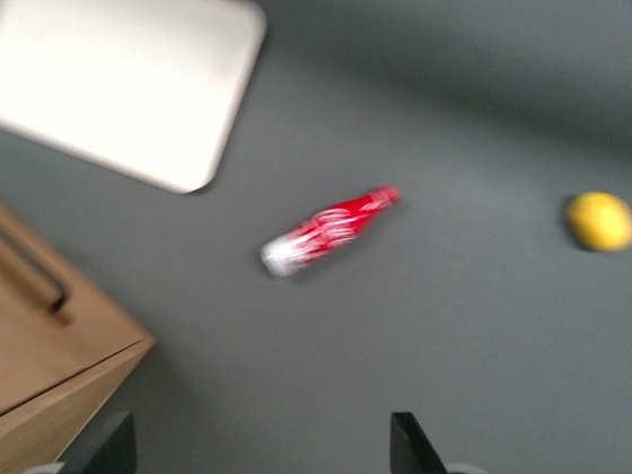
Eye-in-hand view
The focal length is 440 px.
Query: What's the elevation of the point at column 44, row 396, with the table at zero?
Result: approximately 10 inches
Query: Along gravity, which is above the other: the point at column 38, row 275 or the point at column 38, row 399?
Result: the point at column 38, row 399
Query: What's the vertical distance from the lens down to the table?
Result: approximately 25 inches
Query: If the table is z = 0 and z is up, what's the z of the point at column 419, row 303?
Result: approximately 0 inches
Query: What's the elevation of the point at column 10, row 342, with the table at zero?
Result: approximately 9 inches
